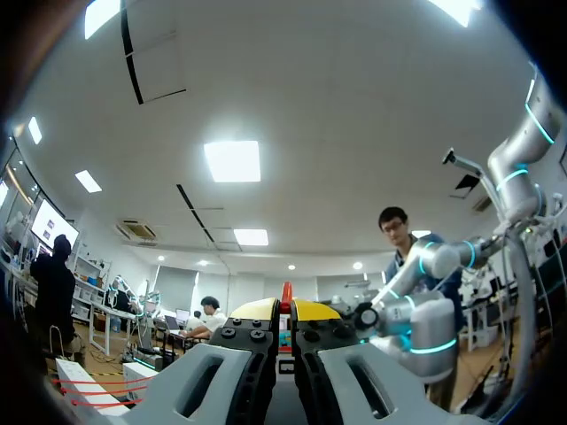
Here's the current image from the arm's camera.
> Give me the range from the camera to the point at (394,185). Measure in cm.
Looks like 225.4 centimeters.
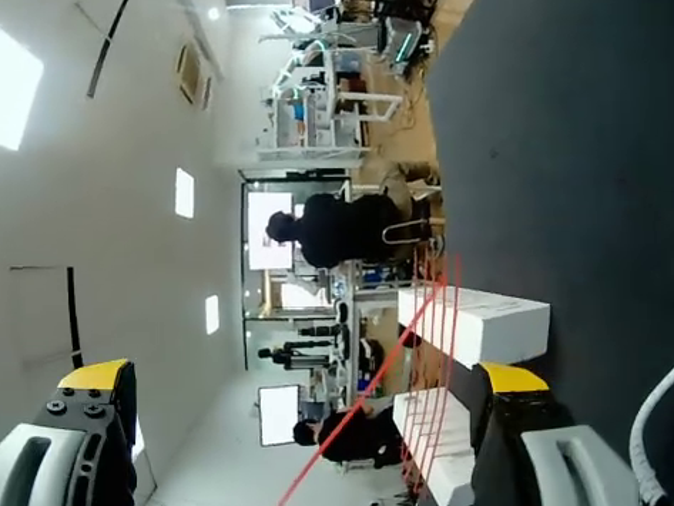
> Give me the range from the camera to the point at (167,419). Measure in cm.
Looks like 267.6 centimeters.
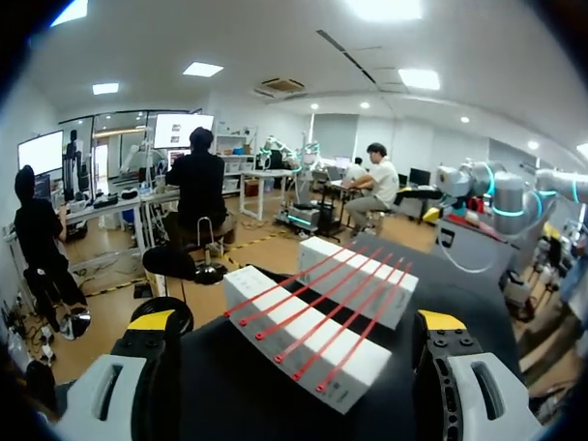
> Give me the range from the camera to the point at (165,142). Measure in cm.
Looks like 161.7 centimeters.
